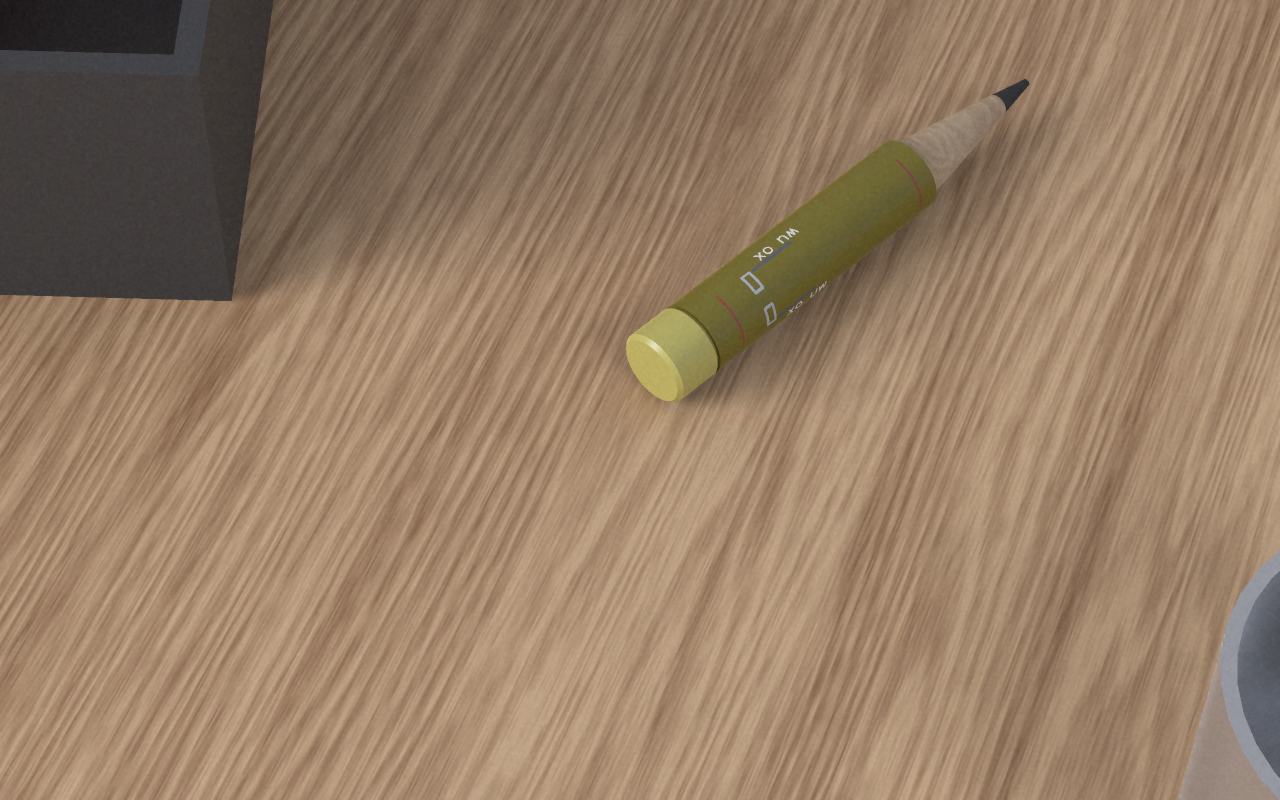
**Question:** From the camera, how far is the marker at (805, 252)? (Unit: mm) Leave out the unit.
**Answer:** 725

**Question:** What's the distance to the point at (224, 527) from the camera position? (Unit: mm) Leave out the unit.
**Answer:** 698

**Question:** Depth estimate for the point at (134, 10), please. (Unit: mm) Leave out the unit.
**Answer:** 790

